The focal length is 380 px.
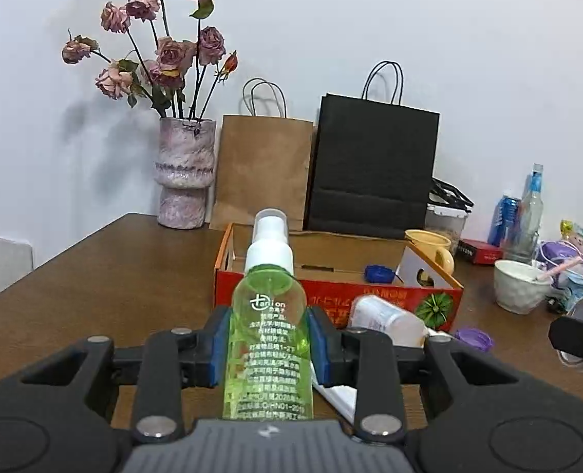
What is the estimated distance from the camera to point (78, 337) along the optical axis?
375mm

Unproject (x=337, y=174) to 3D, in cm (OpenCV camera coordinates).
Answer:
(9.6, -12.8, 79.0)

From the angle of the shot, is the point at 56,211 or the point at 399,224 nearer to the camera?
the point at 399,224

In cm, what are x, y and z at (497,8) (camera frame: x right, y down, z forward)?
(55.3, -58.5, 76.8)

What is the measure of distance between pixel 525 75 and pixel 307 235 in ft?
2.438

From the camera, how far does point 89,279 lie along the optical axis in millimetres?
512

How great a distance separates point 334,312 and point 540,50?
0.922 metres

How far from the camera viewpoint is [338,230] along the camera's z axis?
32.13 inches

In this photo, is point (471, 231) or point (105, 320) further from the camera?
point (471, 231)

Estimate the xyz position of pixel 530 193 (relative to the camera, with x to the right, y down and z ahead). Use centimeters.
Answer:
(63.2, -10.7, 86.9)

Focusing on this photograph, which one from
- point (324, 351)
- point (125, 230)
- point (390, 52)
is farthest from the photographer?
point (390, 52)

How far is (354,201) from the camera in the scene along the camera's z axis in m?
0.801

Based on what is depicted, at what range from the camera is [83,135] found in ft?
2.868

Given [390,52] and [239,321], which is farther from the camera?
[390,52]

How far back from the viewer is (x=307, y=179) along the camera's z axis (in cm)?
82.7

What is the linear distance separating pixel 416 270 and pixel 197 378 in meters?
0.591

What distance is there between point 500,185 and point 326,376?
97.6cm

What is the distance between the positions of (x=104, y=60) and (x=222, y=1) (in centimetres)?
33.8

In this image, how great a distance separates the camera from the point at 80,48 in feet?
2.150

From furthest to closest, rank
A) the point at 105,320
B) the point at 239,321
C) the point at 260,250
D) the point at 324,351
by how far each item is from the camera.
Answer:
the point at 105,320, the point at 260,250, the point at 239,321, the point at 324,351

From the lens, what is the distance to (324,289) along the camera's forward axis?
0.462 metres

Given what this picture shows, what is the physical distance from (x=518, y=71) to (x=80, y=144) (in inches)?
46.21

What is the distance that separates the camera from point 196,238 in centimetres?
77.6
